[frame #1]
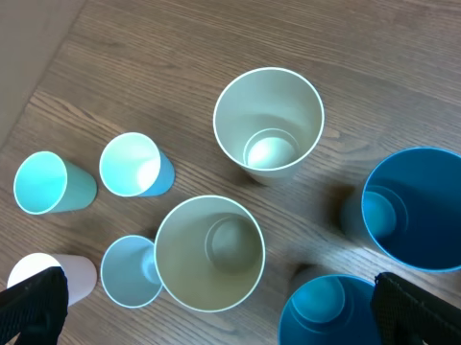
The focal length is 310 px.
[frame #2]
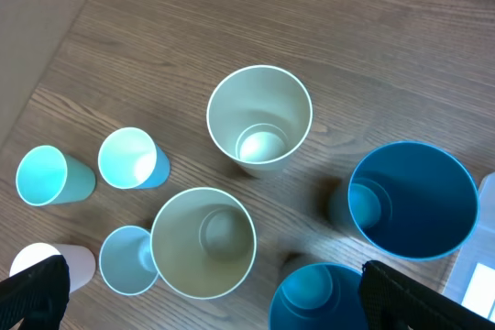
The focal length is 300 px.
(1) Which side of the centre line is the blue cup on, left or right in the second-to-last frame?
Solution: left
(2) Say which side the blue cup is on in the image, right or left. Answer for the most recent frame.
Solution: right
